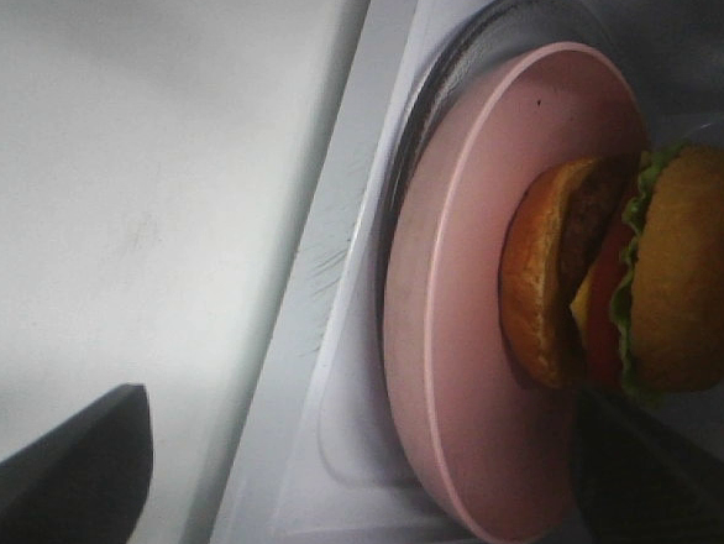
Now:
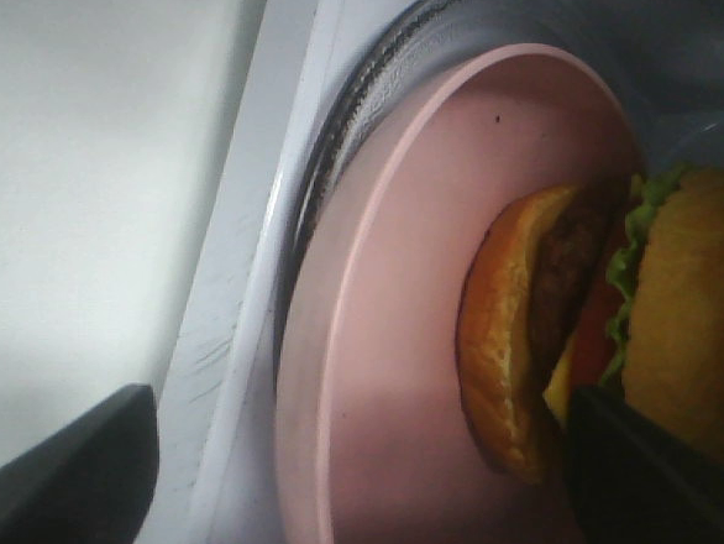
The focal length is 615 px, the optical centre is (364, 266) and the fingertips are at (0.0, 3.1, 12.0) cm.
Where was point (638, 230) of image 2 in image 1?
[647, 185]
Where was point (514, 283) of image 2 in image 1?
[550, 226]
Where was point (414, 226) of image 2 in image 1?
[474, 180]
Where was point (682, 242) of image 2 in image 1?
[680, 193]
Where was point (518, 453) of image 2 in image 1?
[543, 360]
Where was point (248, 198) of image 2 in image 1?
[357, 150]
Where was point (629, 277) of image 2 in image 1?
[639, 217]
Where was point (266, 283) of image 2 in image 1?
[371, 215]
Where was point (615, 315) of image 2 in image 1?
[628, 245]
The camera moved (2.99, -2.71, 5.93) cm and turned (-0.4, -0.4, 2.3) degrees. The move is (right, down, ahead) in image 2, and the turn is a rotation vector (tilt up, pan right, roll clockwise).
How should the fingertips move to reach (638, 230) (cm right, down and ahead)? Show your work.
Match in image 1: (647, 185)
Lens distortion: small
Corrected for the turn = (647, 185) rotated by (0.4, 0.4, -2.3) degrees = (649, 169)
Shift in y = 169 - 230 = -61 px
Pixels from centre = 169 - 266 = -97 px
Depth = (focal length * move down - pixels from centre * move ahead) / shift = (615 * (-2.71) - (-97) * 5.93) / (-61) = (-1666.65 - (-575.21)) / (-61) = -1091.44 / (-61) = 17.9 cm
Right of the camera = (x - centre x) * depth / focal length = (638 - 364) * 17.9 / 615 = 8.0 cm
Down from the camera = (y - centre y) * depth / focal length = (230 - 266) * 17.9 / 615 = -1.0 cm
Offset = (right, down, depth) - fingertips = (8.0, -1.0, 17.9) - (0.0, 3.1, 12.0) = (8.0, -4.1, 5.9) cm
Between the fingers? no
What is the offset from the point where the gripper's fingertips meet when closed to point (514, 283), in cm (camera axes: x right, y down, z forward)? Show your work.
Match in image 1: (550, 226)
Lens distortion: small
Corrected for the turn = (550, 226) rotated by (0.4, 0.4, -2.3) degrees = (553, 214)
Shift in y = 214 - 283 = -69 px
Pixels from centre = 214 - 266 = -52 px
Depth = (focal length * move down - pixels from centre * move ahead) / shift = (615 * (-2.71) - (-52) * 5.93) / (-69) = (-1666.65 - (-308.36)) / (-69) = -1358.29 / (-69) = 19.7 cm
Right of the camera = (x - centre x) * depth / focal length = (514 - 364) * 19.7 / 615 = 4.8 cm
Down from the camera = (y - centre y) * depth / focal length = (283 - 266) * 19.7 / 615 = 0.5 cm
Offset = (right, down, depth) - fingertips = (4.8, 0.5, 19.7) - (0.0, 3.1, 12.0) = (4.8, -2.6, 7.7) cm
Between the fingers? no
